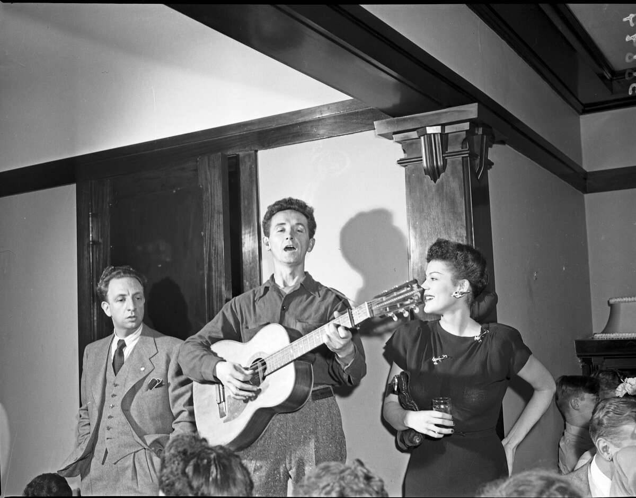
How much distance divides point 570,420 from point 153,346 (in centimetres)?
183

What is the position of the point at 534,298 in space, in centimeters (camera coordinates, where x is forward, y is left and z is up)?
(321, -96, -22)

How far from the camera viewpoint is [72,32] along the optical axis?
332 cm

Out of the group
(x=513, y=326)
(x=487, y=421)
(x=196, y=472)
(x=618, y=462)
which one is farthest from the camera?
(x=513, y=326)

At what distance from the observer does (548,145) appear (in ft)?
11.2

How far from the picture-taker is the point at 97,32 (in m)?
3.30

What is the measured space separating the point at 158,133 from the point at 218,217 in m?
0.53

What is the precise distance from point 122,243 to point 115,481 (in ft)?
3.21

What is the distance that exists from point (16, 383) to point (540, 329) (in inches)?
93.1

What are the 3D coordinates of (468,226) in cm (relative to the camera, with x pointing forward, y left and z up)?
(255, -53, 8)

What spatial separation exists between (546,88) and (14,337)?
2783 millimetres

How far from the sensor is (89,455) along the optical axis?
3.01 metres

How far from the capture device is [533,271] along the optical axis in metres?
3.23

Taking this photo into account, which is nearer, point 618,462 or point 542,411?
point 618,462

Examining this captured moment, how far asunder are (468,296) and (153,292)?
1.31 meters

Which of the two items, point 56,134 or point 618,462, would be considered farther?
point 56,134

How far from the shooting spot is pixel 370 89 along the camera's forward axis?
2.39 m

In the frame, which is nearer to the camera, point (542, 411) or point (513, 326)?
point (542, 411)

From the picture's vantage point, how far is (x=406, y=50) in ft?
7.48

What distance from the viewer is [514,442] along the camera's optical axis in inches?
99.8

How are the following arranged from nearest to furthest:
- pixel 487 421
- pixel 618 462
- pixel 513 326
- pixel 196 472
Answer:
1. pixel 196 472
2. pixel 618 462
3. pixel 487 421
4. pixel 513 326

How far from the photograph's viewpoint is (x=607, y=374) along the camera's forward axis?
338 cm

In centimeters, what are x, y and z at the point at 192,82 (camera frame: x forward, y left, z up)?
(317, 55, 73)
